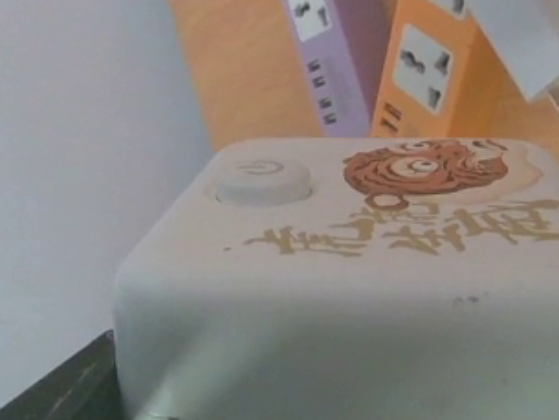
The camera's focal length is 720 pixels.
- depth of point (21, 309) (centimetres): 61.1
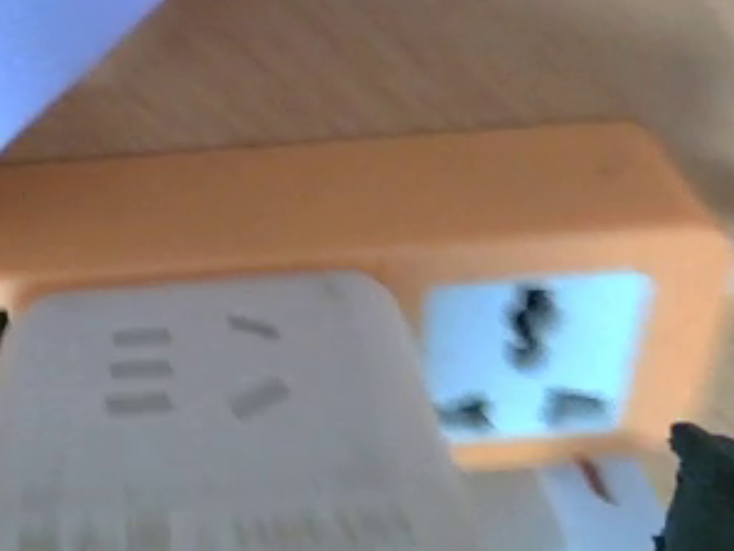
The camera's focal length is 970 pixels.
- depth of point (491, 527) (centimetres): 18.3
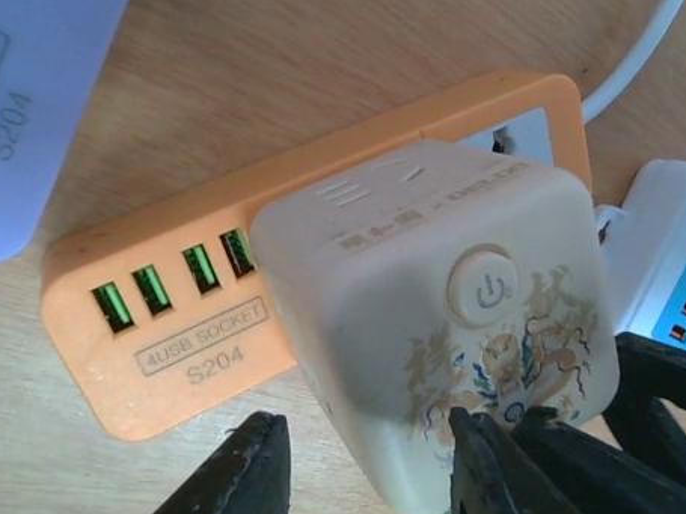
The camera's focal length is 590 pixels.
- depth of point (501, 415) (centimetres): 11.1
